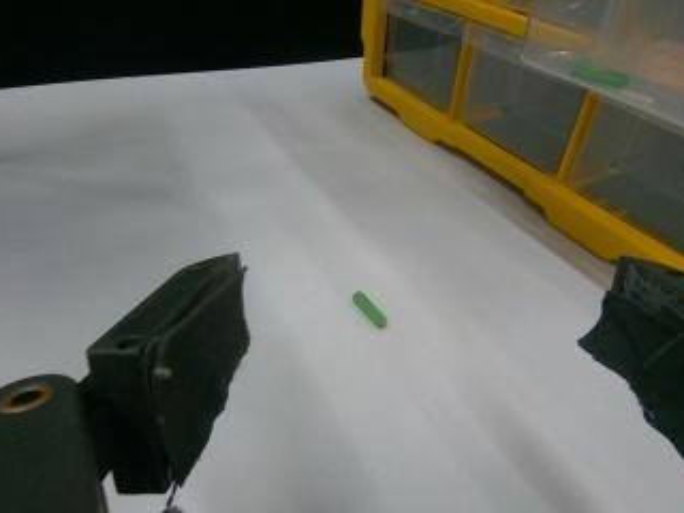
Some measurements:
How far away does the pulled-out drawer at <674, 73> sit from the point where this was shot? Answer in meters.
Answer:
0.171
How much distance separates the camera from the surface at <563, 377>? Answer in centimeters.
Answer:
22.0
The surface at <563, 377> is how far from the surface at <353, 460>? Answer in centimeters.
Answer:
11.1
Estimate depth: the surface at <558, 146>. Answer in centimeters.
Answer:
31.2
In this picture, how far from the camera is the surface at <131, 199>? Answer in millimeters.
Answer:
331
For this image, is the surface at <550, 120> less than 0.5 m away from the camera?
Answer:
yes
